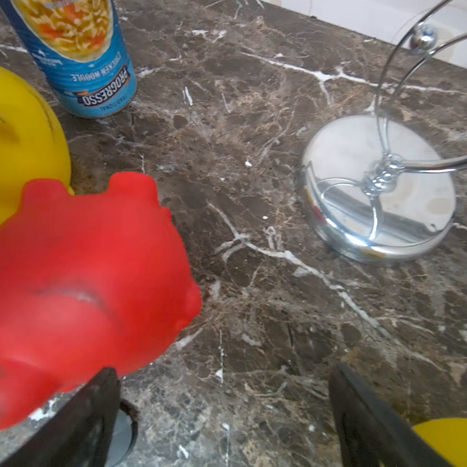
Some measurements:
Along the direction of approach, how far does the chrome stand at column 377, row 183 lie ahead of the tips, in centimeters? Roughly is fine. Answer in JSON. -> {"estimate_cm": 17}
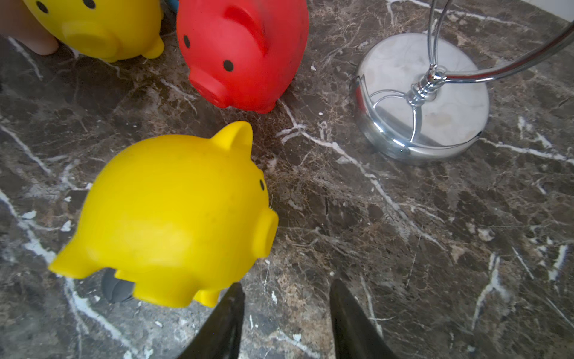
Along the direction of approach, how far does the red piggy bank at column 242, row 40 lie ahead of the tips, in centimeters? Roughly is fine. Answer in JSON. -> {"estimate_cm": 10}
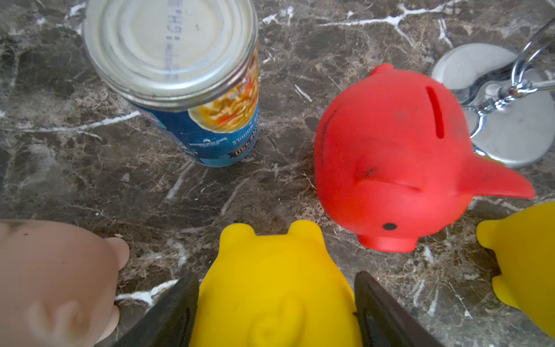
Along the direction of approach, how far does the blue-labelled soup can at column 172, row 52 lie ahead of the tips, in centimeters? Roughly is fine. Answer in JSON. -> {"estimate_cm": 5}
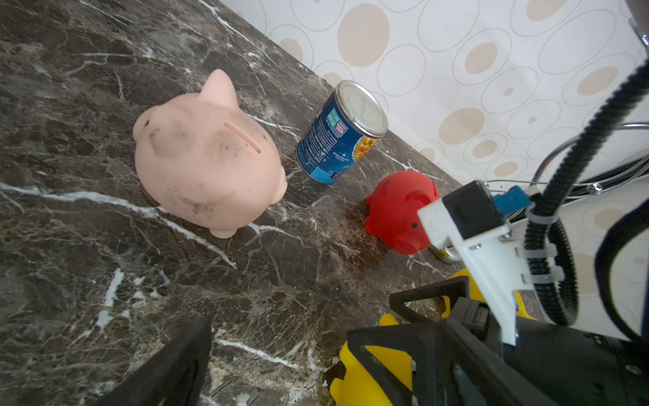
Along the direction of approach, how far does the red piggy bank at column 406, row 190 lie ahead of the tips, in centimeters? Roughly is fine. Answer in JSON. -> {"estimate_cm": 22}
